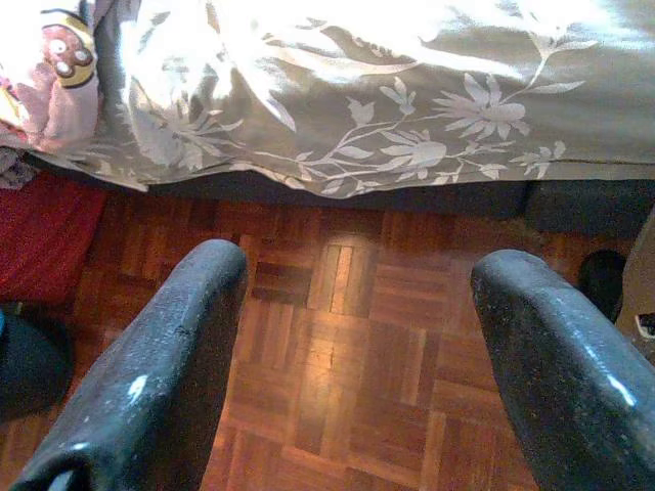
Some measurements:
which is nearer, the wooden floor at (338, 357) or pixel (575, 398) pixel (575, 398)
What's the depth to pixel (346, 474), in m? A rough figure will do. 0.72 metres
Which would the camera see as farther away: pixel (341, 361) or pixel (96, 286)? pixel (96, 286)
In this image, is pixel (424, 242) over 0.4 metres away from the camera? yes
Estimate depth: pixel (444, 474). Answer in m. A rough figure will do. 0.66 metres
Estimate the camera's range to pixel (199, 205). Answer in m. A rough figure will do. 0.93 metres
